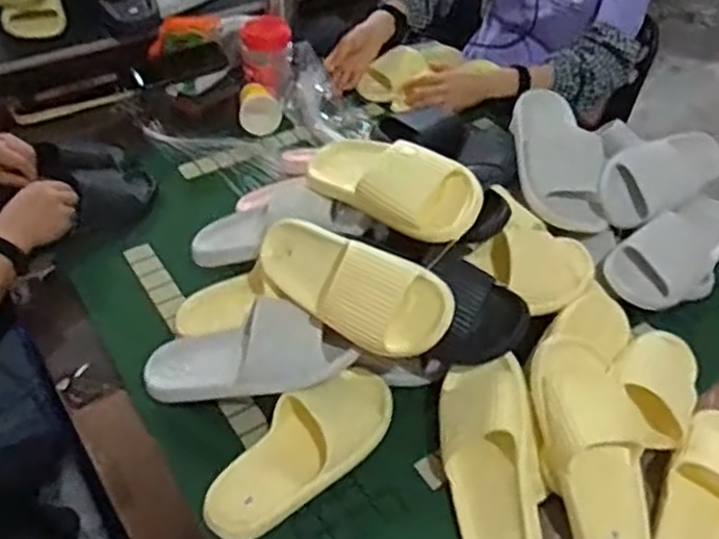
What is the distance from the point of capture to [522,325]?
2.580 ft

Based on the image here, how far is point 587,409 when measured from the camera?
30.71 inches

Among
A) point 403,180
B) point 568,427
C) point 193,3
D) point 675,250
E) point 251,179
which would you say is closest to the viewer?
point 568,427

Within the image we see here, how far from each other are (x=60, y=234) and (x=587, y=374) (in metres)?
0.72

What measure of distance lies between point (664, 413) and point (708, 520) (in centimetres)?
11.6

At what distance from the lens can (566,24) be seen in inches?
53.10

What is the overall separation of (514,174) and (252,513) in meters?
0.60

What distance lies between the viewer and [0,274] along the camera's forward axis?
2.823ft

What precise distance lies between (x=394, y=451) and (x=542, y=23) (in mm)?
927

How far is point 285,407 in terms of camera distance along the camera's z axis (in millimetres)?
815

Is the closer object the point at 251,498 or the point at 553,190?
the point at 251,498

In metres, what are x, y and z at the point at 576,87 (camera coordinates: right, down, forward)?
(0.384, -0.320, 1.286)

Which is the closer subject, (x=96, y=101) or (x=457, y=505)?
(x=457, y=505)

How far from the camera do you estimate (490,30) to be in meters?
1.50

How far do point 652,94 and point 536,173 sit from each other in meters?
1.53

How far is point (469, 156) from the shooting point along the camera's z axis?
1.07 metres

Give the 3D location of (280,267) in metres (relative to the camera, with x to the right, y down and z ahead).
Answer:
(-0.091, -0.002, 0.844)

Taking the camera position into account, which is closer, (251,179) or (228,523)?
(228,523)

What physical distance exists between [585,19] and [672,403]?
2.559 feet

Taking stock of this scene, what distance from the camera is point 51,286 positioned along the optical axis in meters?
1.01

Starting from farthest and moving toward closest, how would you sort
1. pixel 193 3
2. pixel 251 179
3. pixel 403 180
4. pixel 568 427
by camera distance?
1. pixel 193 3
2. pixel 251 179
3. pixel 403 180
4. pixel 568 427

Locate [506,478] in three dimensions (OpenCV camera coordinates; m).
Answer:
(0.150, 0.213, 0.744)

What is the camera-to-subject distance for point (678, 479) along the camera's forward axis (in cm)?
78.5
